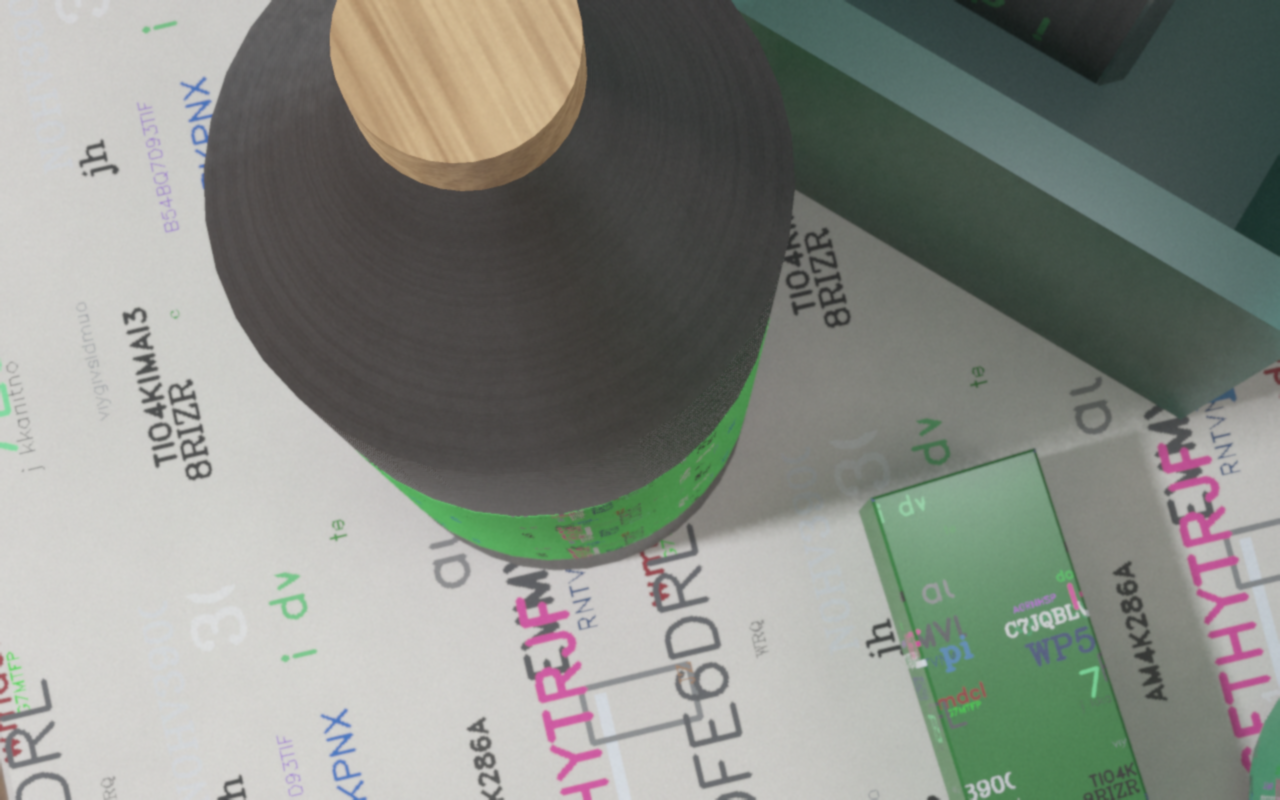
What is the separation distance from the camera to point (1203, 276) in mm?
496

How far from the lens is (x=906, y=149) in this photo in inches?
20.81

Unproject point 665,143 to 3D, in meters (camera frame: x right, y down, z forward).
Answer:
(0.003, -0.035, 0.349)

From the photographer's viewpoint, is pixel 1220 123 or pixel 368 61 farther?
pixel 1220 123

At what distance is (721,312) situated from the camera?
37.4cm

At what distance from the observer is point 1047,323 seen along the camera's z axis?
600mm

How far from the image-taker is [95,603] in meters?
0.61

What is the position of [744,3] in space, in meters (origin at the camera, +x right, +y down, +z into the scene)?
(0.020, -0.077, 0.504)

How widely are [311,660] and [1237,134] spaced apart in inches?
9.94

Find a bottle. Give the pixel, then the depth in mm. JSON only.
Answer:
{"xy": [510, 250], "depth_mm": 338}

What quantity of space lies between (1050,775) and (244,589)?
19.2 cm

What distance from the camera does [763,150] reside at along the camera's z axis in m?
0.38

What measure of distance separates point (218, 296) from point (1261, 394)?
249mm

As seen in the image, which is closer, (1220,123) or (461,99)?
(461,99)

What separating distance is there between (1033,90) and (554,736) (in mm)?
191

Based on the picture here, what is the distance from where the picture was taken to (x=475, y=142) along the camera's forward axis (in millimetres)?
306

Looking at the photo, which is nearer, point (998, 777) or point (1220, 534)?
point (998, 777)

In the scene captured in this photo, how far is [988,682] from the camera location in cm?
57.0
